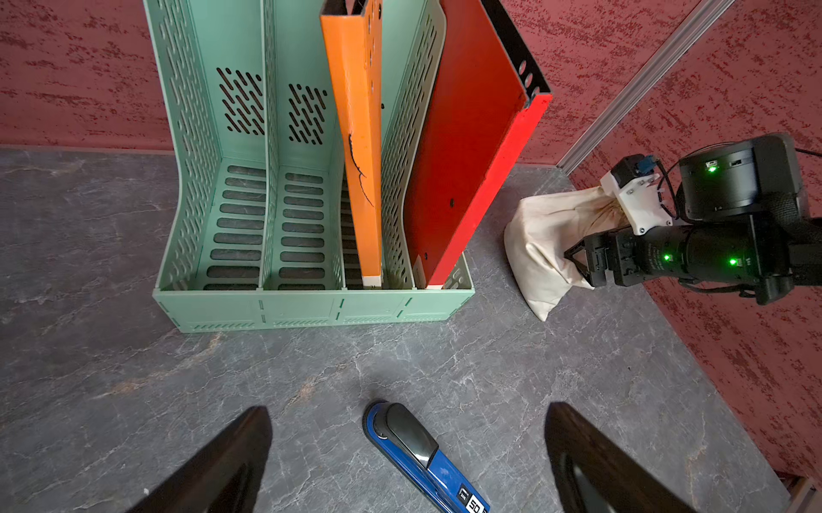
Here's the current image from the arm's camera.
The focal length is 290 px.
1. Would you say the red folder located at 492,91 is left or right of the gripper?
Right.
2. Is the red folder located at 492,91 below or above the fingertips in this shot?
Above.
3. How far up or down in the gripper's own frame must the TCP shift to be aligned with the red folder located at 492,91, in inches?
Up by 3.6 in.
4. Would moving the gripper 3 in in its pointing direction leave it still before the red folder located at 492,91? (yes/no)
Yes.
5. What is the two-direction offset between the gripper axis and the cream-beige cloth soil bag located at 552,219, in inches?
Right by 9.0 in, down by 2.8 in.
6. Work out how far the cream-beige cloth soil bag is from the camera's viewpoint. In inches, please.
Around 18.0 in.
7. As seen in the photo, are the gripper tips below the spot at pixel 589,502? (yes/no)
No.
